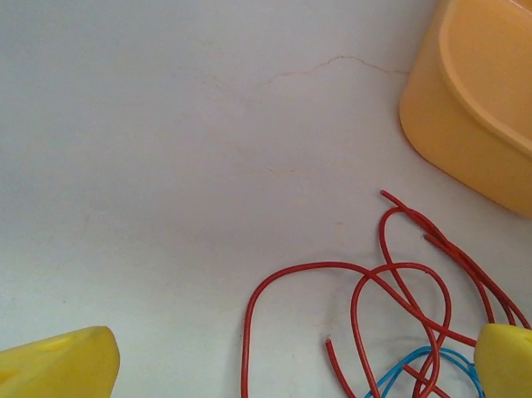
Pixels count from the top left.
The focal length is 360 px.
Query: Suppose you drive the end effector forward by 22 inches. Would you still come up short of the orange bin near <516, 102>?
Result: no
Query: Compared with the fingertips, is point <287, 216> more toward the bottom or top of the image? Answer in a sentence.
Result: Point <287, 216> is nearer the top of the image than the fingertips.
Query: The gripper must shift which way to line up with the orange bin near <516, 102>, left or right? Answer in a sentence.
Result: I'm going with right.
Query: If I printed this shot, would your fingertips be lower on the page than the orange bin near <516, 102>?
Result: Yes.
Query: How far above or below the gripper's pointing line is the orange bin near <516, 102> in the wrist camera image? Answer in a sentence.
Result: Jog 1.1 inches up.
